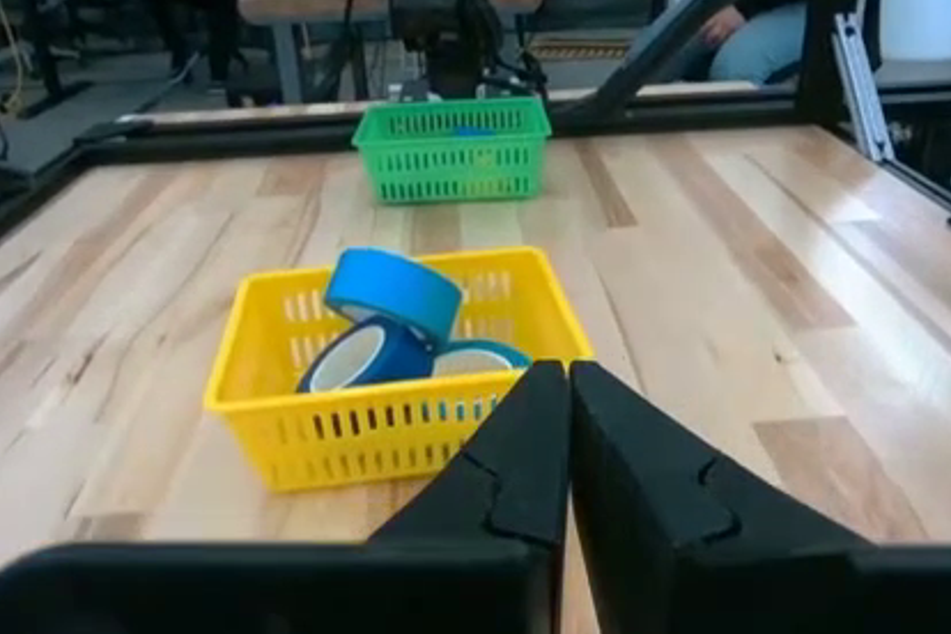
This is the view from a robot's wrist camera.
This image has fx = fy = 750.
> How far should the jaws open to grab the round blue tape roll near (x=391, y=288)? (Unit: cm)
2.8
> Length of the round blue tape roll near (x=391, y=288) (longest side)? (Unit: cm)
5.7
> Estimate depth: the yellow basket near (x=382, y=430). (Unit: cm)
29.6
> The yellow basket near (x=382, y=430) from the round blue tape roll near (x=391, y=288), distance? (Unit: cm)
6.2
